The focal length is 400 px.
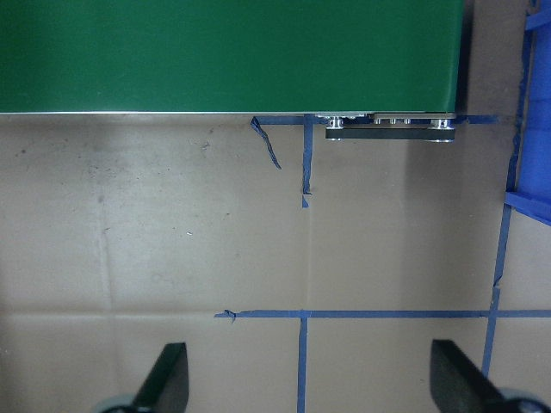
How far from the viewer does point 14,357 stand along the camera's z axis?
1.699 ft

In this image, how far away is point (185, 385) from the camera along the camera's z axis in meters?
0.143

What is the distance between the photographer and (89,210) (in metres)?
0.473

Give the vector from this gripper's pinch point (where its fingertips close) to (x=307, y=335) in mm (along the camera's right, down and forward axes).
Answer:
(28, 107, 352)

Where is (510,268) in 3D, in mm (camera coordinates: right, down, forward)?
(288, 74, 490)

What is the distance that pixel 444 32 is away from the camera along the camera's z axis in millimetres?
366

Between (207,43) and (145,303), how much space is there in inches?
12.56

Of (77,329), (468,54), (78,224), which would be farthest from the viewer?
(77,329)

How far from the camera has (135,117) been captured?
17.67 inches

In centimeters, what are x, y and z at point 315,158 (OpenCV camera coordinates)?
(4.5, -5.7, 46.0)

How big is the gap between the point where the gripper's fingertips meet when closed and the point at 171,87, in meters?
0.297

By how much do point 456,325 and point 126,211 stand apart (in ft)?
1.424

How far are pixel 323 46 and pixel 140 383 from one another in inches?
18.53

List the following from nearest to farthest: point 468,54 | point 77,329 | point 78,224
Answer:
point 468,54, point 78,224, point 77,329

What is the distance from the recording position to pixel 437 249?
486 millimetres

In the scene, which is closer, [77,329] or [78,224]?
[78,224]

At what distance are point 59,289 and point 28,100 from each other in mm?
238

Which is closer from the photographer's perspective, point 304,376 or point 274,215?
point 274,215

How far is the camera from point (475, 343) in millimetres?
515

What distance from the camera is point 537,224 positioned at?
477 mm

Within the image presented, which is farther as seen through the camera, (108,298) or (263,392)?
(263,392)

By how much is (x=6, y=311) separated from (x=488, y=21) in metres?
0.662

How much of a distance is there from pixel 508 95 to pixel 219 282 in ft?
1.305

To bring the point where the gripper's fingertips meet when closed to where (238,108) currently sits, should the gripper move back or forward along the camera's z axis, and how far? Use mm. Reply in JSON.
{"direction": "forward", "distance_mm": 219}

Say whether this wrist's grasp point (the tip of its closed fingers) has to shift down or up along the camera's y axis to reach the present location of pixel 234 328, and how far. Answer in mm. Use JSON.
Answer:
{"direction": "down", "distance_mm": 96}

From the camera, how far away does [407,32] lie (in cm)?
36.6

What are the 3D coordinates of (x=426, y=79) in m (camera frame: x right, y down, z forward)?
(0.141, -0.120, 0.374)
